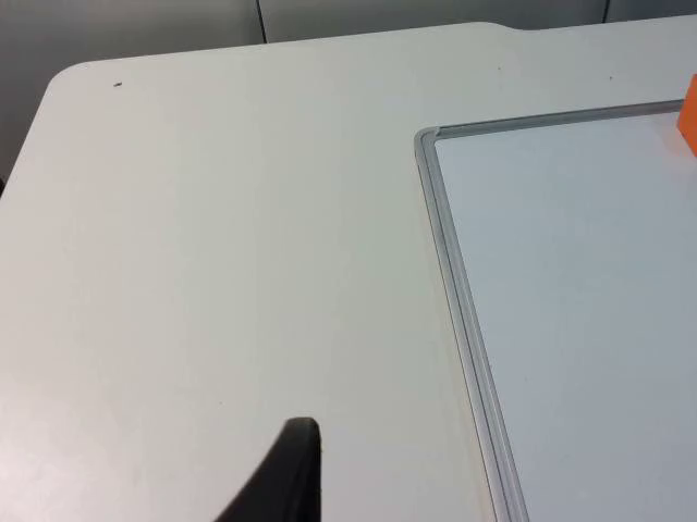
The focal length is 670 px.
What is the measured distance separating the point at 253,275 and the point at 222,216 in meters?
0.075

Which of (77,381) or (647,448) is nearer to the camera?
(647,448)

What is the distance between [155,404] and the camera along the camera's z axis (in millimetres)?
439

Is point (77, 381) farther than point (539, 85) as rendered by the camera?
No

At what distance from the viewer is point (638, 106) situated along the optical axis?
0.612 metres

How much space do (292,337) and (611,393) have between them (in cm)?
21.2

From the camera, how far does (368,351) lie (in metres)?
0.457

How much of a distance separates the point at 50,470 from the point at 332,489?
0.173m

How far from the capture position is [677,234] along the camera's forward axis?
0.505m

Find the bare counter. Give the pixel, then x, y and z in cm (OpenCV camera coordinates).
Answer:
(217, 238), at (-10.9, -2.8, 54.0)

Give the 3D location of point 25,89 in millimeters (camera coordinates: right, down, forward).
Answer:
(-402, -226, 829)

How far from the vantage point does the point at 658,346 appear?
44.2cm

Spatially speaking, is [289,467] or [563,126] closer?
[289,467]

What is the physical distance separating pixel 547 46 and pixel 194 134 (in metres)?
0.373

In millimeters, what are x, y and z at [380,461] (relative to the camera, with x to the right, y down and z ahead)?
(17, 114, 403)

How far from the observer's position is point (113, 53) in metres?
0.801

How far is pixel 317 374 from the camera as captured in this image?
17.62 inches

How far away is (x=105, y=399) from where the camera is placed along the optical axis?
444 mm
